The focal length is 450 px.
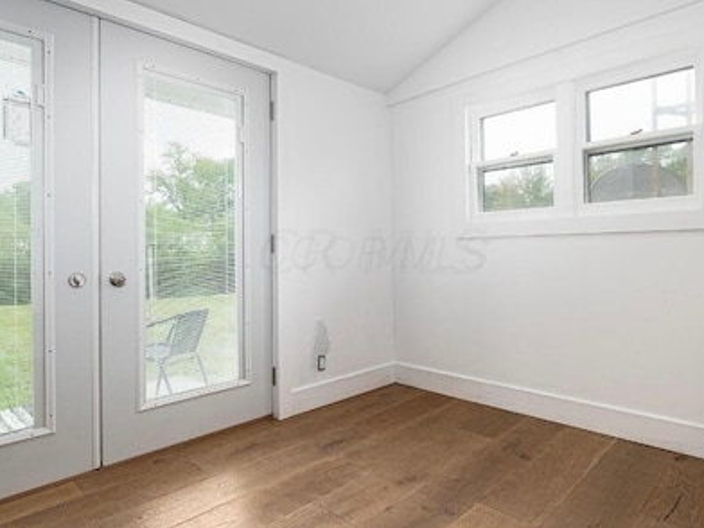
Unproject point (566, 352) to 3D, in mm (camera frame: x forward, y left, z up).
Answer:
(2661, -1307, -532)

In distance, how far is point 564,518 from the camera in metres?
1.74

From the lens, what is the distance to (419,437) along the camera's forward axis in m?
2.57

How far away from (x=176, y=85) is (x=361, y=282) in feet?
6.00

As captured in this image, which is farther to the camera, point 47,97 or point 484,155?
point 484,155

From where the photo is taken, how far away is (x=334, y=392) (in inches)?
127

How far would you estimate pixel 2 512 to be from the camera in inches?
76.4

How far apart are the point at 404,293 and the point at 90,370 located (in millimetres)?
2184

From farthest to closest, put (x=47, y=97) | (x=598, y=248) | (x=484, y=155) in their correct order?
(x=484, y=155) > (x=598, y=248) > (x=47, y=97)

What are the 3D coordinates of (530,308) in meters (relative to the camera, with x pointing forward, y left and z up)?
(2.82, -1.16, -0.28)

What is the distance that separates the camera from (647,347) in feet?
7.70

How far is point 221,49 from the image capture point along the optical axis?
263cm

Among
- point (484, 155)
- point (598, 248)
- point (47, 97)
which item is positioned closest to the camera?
point (47, 97)

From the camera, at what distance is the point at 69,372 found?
2200 millimetres

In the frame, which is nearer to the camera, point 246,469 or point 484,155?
point 246,469

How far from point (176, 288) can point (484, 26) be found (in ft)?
8.55

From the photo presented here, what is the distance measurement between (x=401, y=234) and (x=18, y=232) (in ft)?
8.00

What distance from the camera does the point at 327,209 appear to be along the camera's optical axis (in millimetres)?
3235

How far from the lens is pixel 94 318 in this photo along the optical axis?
2265 millimetres

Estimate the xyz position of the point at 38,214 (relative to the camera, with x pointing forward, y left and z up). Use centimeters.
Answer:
(212, 143, 23)

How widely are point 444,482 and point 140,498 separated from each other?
1.34 m

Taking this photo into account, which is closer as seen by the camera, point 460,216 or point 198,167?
point 198,167

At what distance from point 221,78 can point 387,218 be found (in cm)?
161
